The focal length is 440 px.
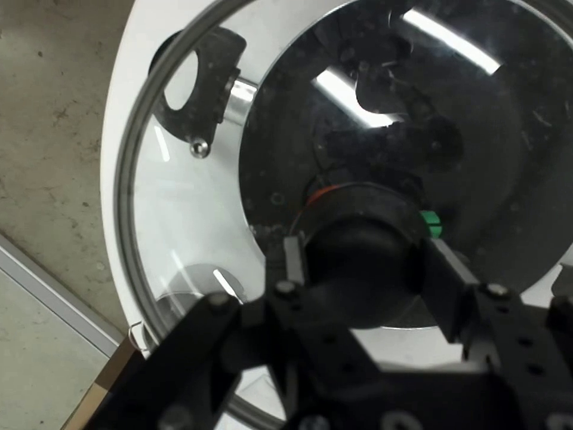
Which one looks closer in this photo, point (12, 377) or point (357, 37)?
point (357, 37)

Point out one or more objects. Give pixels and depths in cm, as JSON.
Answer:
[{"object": "pot", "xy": [501, 150], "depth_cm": 20.0}]

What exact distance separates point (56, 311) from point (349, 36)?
4.831 feet

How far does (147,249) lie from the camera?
475 millimetres

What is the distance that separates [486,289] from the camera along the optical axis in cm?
12.8

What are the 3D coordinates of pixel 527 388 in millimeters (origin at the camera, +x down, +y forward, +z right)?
(33, 83, 45)

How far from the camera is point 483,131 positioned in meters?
0.199

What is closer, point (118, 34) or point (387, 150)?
point (387, 150)

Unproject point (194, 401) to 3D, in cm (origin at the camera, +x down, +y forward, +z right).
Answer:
(3.9, 9.1, -1.9)

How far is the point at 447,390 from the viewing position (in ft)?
0.302

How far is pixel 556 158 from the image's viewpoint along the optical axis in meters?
0.198

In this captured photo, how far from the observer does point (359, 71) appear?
0.199m

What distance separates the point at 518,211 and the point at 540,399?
5.66 inches

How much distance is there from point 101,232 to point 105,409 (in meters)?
1.356

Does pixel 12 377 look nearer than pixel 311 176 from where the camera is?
No

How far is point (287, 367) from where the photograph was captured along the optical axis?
0.110m

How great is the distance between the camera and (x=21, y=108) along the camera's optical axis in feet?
3.924

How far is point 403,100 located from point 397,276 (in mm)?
85
